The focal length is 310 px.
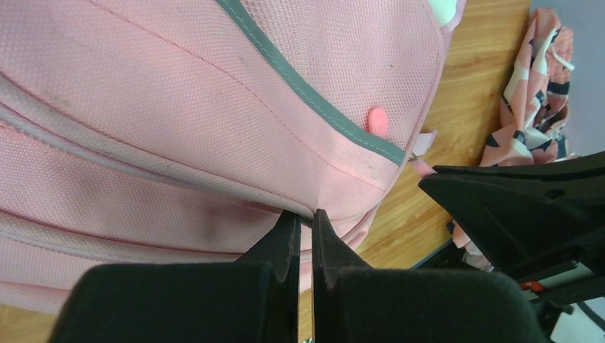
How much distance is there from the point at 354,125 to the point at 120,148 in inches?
4.58

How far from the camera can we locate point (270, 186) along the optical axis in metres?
0.141

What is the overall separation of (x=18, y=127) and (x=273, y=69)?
0.297ft

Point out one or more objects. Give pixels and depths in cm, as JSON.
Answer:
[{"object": "grey strip", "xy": [314, 99], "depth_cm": 15.5}]

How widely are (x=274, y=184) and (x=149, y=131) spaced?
56mm

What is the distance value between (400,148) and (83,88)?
0.165m

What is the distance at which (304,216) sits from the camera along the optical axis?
0.131 meters

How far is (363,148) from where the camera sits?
179 mm

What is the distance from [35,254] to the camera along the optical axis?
0.357 feet

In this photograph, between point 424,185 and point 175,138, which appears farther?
point 424,185

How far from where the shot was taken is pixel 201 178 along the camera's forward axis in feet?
0.400

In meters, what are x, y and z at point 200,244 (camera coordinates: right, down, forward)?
(-0.048, 0.031, 0.136)

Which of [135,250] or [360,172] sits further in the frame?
[360,172]

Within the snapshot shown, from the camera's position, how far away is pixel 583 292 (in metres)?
0.158

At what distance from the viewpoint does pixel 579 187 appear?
0.157 m

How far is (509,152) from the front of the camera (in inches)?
16.83

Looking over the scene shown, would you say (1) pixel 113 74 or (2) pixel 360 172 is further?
(2) pixel 360 172

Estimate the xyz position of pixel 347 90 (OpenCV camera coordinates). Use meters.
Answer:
(0.022, -0.046, 0.167)
